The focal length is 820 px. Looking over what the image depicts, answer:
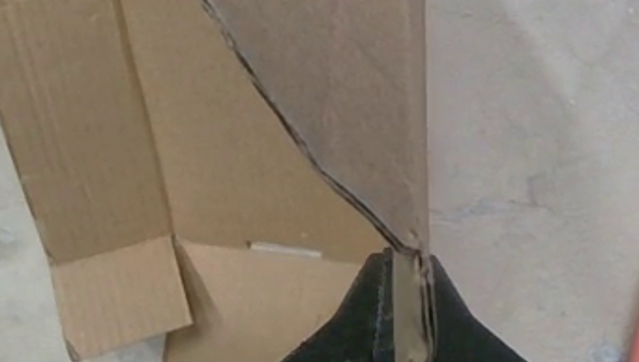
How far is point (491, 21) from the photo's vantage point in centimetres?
30.4

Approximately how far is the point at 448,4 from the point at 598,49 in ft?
0.196

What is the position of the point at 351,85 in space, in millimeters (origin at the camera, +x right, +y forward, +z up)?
(5, 113, 13)

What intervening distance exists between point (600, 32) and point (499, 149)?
58 millimetres

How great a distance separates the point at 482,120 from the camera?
305mm

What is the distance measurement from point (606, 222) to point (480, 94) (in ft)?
0.219

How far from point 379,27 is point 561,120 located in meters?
0.201

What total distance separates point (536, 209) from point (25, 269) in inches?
8.33

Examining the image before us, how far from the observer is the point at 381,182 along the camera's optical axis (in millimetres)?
111

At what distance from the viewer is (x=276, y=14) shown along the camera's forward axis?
0.376ft

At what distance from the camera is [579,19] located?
29.5 centimetres

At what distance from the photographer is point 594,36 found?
0.293 m

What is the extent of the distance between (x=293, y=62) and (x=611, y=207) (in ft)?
0.696

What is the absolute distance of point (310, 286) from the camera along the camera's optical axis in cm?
31.4

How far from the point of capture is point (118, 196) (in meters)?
0.298

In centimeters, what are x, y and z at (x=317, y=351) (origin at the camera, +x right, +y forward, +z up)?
(0.0, 9.8, -2.0)

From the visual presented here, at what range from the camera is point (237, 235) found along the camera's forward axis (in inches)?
12.26

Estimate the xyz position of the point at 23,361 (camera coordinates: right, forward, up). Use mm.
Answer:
(-120, 358, -73)
